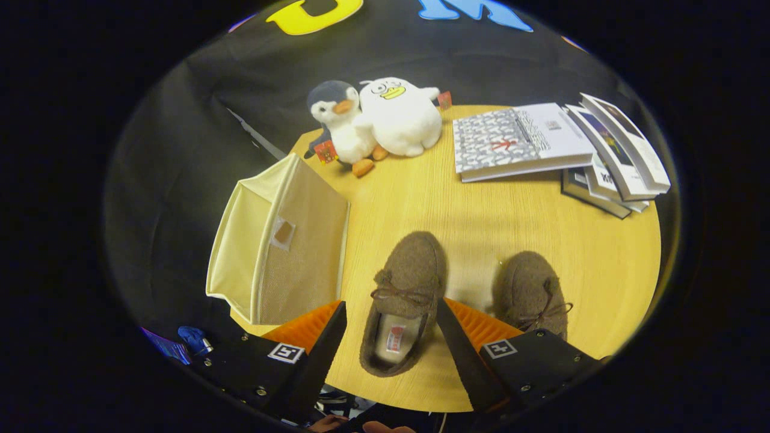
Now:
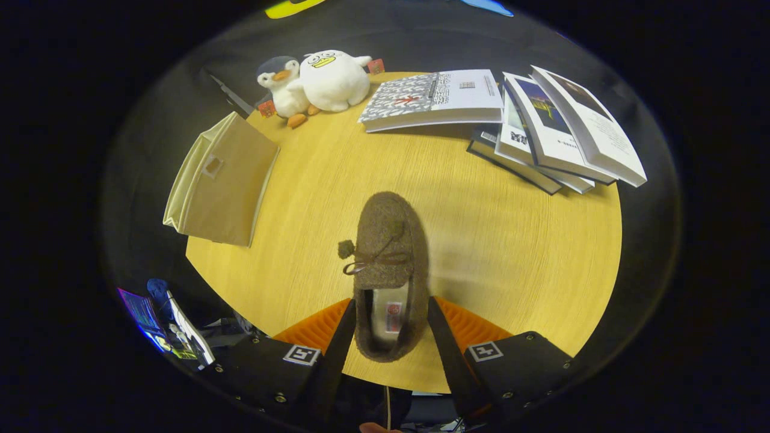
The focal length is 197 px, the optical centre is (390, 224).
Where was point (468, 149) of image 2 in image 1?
[561, 191]
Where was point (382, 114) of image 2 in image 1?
[487, 162]
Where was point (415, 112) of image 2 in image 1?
[525, 160]
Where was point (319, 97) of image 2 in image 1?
[395, 138]
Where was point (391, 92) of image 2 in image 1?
[475, 133]
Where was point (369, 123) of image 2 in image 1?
[469, 172]
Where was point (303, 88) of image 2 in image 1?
[373, 125]
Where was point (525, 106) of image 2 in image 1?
[603, 145]
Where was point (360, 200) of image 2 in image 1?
[484, 261]
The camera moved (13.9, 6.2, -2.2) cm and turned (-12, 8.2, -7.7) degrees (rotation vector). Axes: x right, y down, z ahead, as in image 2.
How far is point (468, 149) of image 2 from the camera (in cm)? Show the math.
In image 1: (561, 191)
Lens distortion: too large to triangulate
Estimated depth ≈ 27.9 cm
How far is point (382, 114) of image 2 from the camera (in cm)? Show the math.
In image 1: (487, 162)
Lens distortion: too large to triangulate
Estimated depth ≈ 27.1 cm
